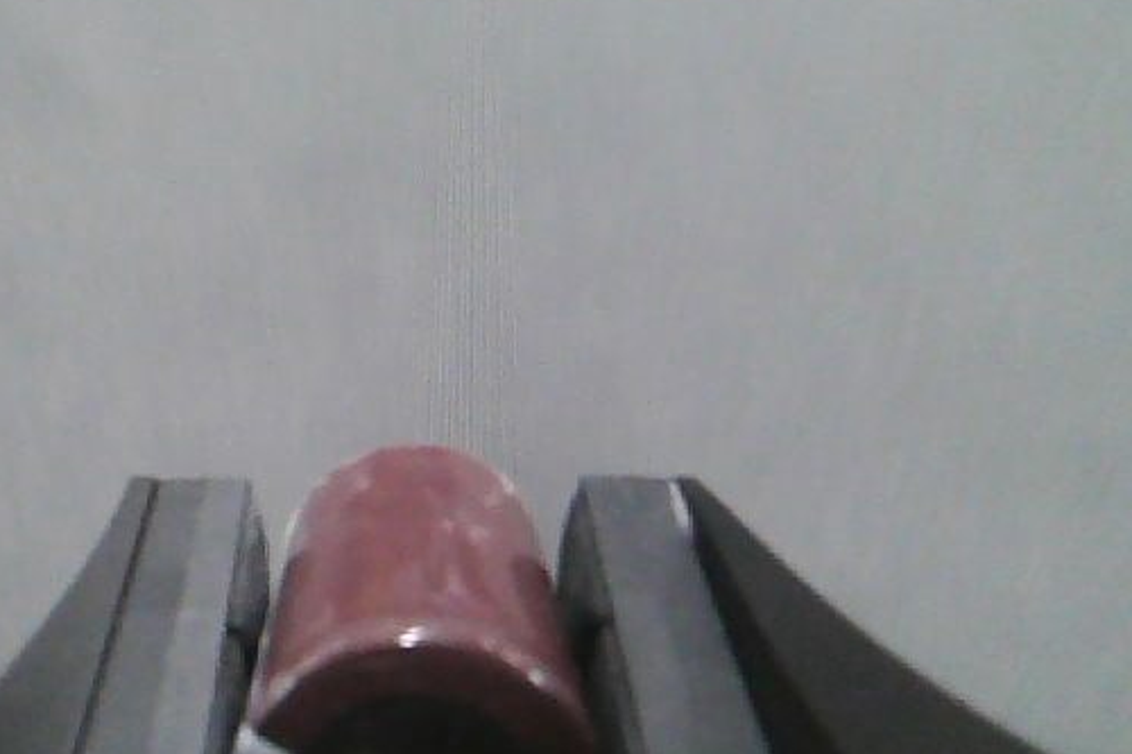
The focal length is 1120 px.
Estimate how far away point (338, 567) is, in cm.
10.5
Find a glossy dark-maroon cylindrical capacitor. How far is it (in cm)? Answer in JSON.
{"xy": [415, 682], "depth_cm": 9.2}
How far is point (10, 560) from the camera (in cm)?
34.5
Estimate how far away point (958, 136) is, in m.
0.445
